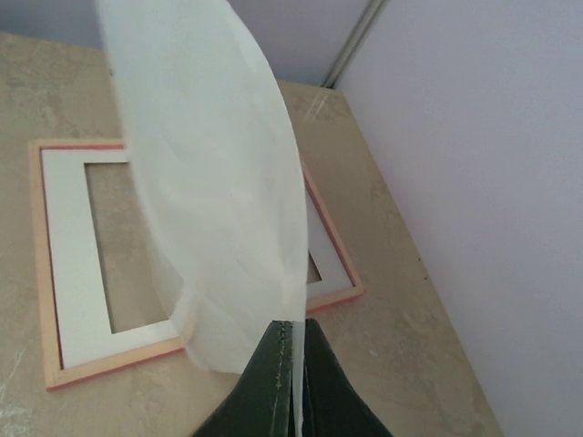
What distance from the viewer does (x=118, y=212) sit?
50.3cm

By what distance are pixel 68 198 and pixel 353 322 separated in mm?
450

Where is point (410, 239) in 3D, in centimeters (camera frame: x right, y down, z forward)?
(23.8, 4.7, 71.5)

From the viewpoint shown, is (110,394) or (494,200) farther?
(494,200)

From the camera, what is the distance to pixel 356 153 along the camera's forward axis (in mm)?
800

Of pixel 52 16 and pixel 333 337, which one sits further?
pixel 52 16

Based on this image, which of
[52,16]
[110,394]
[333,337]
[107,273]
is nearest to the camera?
[110,394]

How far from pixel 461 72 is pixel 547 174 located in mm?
232

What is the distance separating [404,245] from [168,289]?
45.1 centimetres

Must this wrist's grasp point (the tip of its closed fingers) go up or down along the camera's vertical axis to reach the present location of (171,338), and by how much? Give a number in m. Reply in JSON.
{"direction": "down", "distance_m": 0.115}

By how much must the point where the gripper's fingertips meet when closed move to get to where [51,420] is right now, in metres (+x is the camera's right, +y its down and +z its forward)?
(-0.243, 0.173, 0.261)

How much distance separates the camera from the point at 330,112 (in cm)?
84.6

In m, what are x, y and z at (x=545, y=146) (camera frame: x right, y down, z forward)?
(0.358, -0.100, 0.498)

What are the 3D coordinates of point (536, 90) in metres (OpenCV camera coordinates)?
(0.352, -0.181, 0.506)

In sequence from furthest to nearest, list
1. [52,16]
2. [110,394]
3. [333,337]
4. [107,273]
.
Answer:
[52,16] → [333,337] → [107,273] → [110,394]

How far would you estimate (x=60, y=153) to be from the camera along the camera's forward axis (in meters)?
0.504

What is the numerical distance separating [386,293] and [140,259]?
40.0 centimetres

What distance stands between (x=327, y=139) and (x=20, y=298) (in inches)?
23.72

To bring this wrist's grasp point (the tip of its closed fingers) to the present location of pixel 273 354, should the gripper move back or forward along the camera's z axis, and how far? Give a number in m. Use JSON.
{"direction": "back", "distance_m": 0.022}

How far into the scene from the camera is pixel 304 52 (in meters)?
0.837

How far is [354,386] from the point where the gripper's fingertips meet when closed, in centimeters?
46.4

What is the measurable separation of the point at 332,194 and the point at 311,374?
0.637 m

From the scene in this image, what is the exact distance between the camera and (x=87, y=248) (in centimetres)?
45.5

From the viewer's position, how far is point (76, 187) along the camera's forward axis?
49.2cm

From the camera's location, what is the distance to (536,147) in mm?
509

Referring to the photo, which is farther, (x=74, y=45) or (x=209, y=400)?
(x=74, y=45)

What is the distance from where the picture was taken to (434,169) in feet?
2.199
